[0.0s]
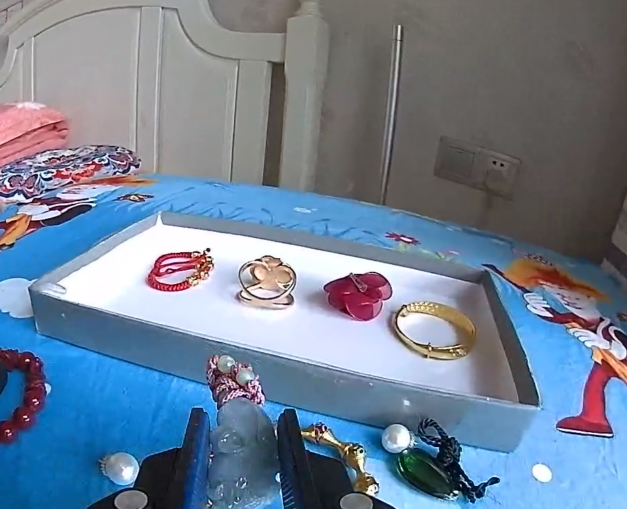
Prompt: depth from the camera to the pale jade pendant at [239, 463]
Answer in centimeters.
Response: 10.0 centimeters from the camera.

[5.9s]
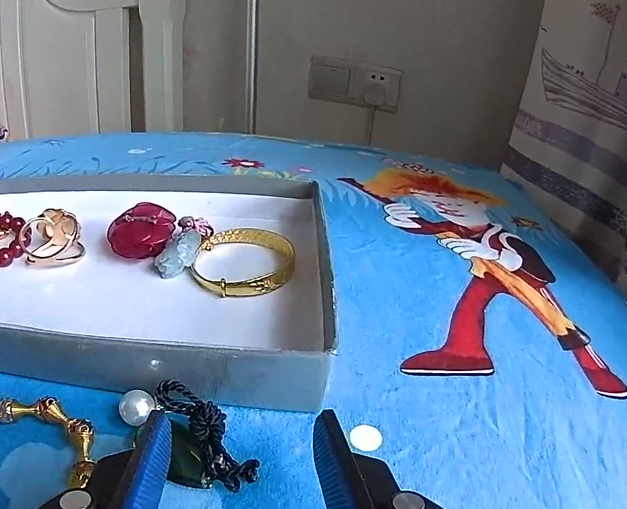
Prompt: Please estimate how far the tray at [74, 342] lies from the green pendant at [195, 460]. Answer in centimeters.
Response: Roughly 6.1 centimeters in a straight line.

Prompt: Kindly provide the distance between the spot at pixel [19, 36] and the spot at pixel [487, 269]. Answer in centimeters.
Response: I get 109.4 centimeters.

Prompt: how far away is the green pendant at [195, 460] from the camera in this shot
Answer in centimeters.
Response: About 12.1 centimeters.

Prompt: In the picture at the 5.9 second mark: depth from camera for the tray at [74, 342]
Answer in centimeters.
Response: Around 12.9 centimeters.

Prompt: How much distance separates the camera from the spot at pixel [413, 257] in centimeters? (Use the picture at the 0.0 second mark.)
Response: 33.4 centimeters from the camera.

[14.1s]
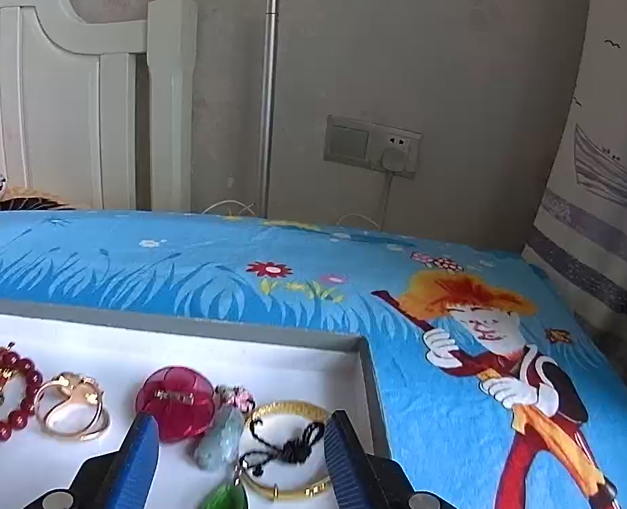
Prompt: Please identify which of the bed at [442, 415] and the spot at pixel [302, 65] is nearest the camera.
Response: The nearer one is the bed at [442, 415].

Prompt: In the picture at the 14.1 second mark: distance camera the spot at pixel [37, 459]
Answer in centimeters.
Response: I'd estimate 16.0 centimeters.

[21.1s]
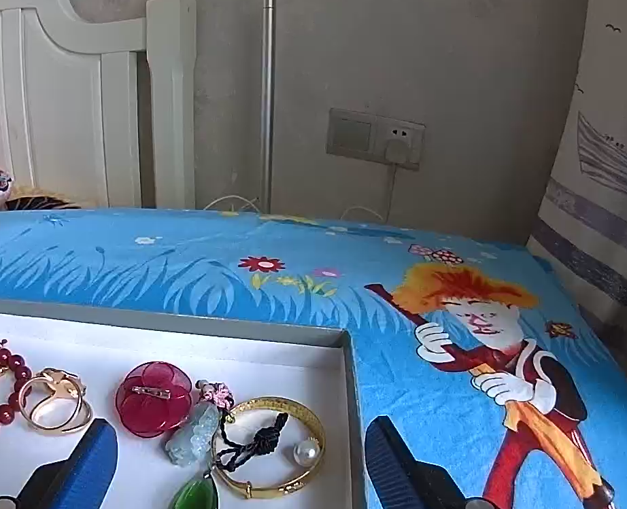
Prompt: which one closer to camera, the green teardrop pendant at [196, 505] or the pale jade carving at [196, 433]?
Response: Going with the green teardrop pendant.

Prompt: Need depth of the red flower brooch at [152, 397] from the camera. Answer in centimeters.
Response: The depth is 19.0 centimeters.

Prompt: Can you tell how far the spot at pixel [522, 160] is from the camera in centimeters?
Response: It's roughly 70.6 centimeters from the lens.

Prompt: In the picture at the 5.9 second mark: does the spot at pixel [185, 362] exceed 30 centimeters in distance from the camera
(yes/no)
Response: No

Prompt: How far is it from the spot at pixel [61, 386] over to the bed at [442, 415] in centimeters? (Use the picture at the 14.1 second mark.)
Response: It comes to 22.8 centimeters.

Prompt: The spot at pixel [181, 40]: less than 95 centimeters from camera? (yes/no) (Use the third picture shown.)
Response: Yes

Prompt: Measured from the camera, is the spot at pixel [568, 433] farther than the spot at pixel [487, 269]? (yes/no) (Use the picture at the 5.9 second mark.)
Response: No

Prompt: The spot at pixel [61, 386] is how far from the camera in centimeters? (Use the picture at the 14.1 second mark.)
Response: Estimated at 18.6 centimeters.

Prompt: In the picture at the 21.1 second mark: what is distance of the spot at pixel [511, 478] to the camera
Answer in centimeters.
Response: Looks like 19.5 centimeters.

